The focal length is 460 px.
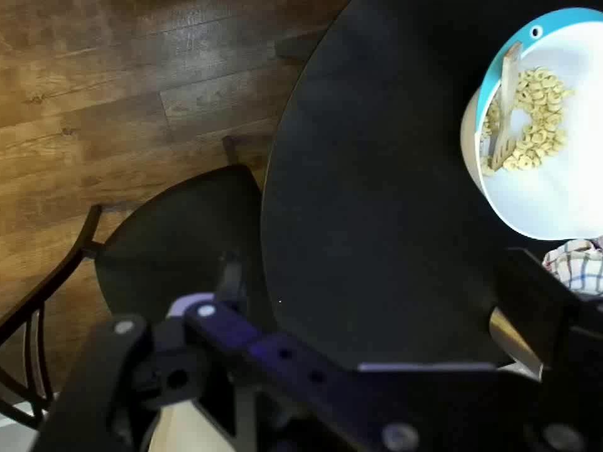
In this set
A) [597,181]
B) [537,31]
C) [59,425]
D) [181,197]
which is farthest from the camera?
[181,197]

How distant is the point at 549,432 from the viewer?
0.233ft

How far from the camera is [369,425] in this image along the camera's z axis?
72mm

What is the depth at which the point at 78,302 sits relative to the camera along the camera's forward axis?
1.607 m

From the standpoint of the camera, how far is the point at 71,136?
1.477 m

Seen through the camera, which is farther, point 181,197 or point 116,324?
point 181,197

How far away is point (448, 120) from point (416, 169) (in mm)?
91

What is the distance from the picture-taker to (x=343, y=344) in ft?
2.768

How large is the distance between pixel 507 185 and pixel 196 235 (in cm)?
65.9

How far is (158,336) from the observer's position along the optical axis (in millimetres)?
113

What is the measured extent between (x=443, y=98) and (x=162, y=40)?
105.9cm

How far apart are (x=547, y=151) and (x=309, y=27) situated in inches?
40.64

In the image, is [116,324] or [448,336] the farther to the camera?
[448,336]

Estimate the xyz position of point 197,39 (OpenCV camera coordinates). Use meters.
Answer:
(-0.335, -0.600, 1.477)

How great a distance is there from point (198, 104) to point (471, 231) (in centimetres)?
105.9

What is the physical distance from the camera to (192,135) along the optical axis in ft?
5.173

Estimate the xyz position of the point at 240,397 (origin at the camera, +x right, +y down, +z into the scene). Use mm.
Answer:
(-13, 36, 97)

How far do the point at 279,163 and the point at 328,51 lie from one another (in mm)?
179

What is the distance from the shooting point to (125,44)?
1.432m

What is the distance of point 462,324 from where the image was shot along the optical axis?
884mm

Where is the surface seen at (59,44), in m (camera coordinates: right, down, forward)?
(-0.735, -0.552, 1.386)

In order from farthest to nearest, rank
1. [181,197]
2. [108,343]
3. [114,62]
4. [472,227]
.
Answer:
[114,62] > [181,197] > [472,227] > [108,343]

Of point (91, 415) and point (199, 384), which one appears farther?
point (199, 384)
